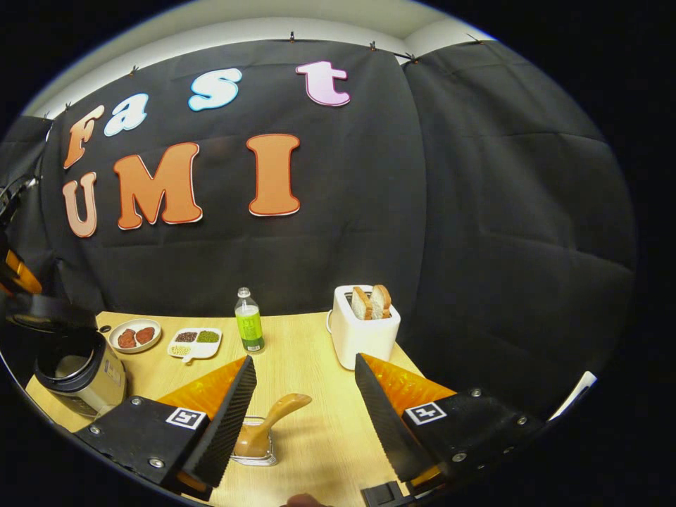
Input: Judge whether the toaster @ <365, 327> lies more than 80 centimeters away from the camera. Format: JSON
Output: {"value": false}
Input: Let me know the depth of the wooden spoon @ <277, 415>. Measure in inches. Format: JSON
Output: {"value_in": 7.5}
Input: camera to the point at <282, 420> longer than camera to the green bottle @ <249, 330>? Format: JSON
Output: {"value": false}
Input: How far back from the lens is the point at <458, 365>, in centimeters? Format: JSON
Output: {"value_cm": 64.0}
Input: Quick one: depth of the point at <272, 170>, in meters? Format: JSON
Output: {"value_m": 0.649}
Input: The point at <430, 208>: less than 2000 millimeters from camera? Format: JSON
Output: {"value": true}
